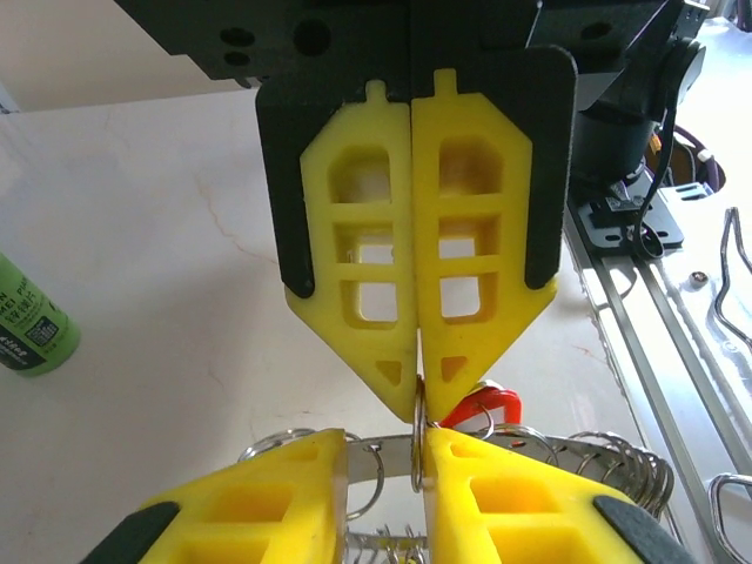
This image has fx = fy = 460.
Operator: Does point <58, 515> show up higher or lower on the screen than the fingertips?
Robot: Lower.
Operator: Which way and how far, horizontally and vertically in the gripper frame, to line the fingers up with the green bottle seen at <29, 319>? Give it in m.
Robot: Left: 0.232 meters, then down: 0.081 meters.
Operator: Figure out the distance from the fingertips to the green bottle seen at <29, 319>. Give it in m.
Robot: 0.311 meters.
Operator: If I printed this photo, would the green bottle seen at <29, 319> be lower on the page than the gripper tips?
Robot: No.
